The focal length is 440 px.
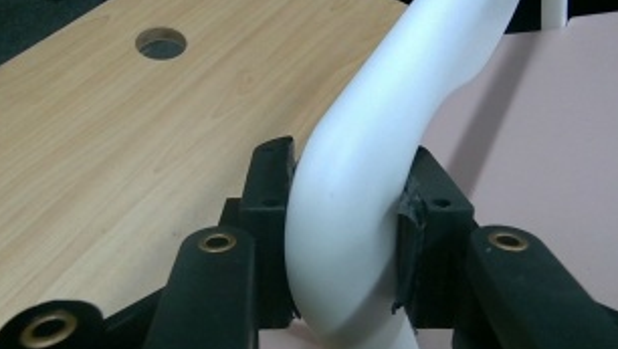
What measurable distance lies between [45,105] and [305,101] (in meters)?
0.231

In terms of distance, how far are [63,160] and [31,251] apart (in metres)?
0.080

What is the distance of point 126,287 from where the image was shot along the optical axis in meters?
0.301

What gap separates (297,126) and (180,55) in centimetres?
14.2

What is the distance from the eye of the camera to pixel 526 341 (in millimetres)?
58

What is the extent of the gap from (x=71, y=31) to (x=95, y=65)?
0.182 ft

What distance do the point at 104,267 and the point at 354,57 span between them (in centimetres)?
32.6

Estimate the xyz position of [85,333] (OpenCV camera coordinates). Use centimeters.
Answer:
(-3.1, 2.2, 6.0)

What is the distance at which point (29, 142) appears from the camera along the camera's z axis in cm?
35.5

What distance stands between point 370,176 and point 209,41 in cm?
41.4

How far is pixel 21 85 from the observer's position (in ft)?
1.265

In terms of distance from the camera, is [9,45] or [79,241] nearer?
[79,241]

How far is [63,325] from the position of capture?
62mm

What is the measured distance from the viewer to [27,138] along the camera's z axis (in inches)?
14.06

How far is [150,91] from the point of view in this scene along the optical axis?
1.334 feet

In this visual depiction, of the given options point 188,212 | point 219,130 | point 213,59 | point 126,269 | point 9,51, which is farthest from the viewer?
point 9,51

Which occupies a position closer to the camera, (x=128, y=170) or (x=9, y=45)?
(x=128, y=170)

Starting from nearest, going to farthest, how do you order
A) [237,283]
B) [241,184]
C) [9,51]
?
[237,283] → [241,184] → [9,51]

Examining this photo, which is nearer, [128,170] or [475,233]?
[475,233]

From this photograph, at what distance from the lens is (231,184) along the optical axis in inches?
14.32

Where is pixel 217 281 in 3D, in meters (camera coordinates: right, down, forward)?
(-0.014, 0.017, 0.068)

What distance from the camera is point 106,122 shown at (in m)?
0.379

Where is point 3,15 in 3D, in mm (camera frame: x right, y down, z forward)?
(-918, -478, 1317)
